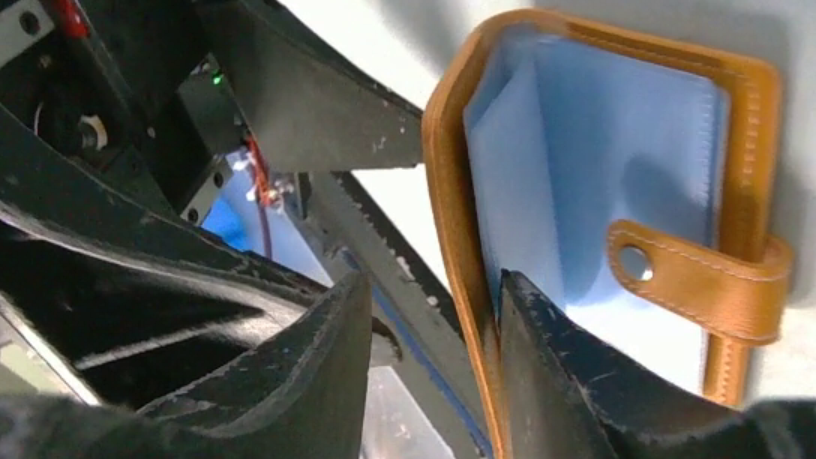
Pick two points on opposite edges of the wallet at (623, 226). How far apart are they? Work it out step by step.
Physical size ≈ 7.1 cm
Edge pixels: (446, 262), (770, 198)
Size in the image = √((770 − 446)² + (262 − 198)²) = 330 px
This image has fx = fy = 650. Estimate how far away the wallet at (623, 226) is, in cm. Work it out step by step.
Distance from the camera = focal length × physical size / size in the image = 650 × 7.1 / 330 = 14.0 cm
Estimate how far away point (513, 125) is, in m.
0.156
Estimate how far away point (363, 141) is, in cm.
23.0
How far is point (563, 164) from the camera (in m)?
0.166
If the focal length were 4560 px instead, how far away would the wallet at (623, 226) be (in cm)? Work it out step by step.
Distance from the camera = focal length × physical size / size in the image = 4560 × 7.1 / 330 = 98.1 cm
